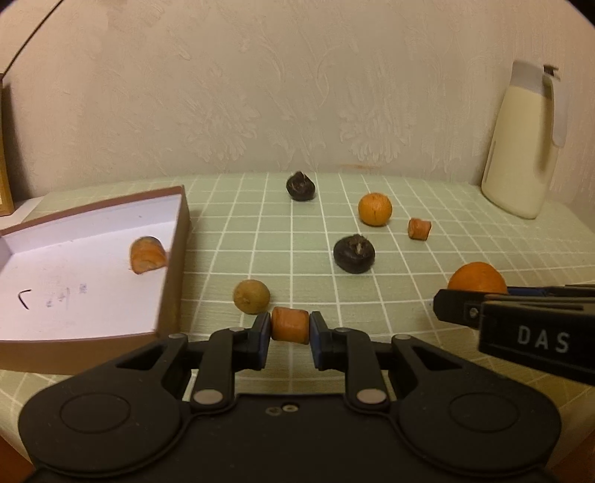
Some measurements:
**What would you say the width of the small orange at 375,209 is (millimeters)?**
40 millimeters

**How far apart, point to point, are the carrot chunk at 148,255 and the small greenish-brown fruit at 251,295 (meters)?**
Approximately 0.11 meters.

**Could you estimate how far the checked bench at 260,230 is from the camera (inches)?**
I'd say 12 inches.

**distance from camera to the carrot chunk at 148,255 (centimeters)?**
It's roughly 23 centimeters from the lens.

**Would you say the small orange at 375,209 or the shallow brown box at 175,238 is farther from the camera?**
Looks like the small orange.

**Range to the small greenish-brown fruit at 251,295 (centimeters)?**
That's 20 centimeters.

